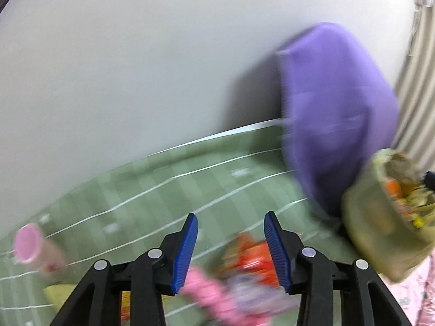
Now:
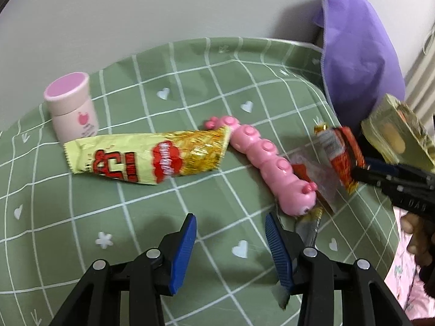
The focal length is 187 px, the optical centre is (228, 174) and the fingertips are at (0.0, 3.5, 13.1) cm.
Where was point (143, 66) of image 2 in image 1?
[84, 202]
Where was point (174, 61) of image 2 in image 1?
[113, 192]
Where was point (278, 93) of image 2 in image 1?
[232, 208]
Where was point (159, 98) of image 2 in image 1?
[107, 233]
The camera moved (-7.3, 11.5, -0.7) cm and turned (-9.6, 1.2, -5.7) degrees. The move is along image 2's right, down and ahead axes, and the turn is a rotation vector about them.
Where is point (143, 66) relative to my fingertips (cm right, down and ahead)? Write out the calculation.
In image 1: (84, 202)
Lens distortion: too large to triangulate
Depth by eye ≈ 18.0 cm
Right of the camera ≈ -10.3 cm
Down from the camera ≈ -12.9 cm
From the fingertips = (right, down, depth) − fingertips = (-10.3, -12.9, 18.0) − (0.0, 3.5, 13.1) = (-10.3, -16.4, 4.9) cm
Between the fingers? no
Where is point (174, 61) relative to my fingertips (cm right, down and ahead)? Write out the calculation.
In image 1: (113, 192)
Lens distortion: too large to triangulate
Depth by eye ≈ 19.1 cm
Right of the camera ≈ -6.7 cm
Down from the camera ≈ -13.8 cm
From the fingertips = (right, down, depth) − fingertips = (-6.7, -13.8, 19.1) − (0.0, 3.5, 13.1) = (-6.7, -17.3, 6.0) cm
Between the fingers? no
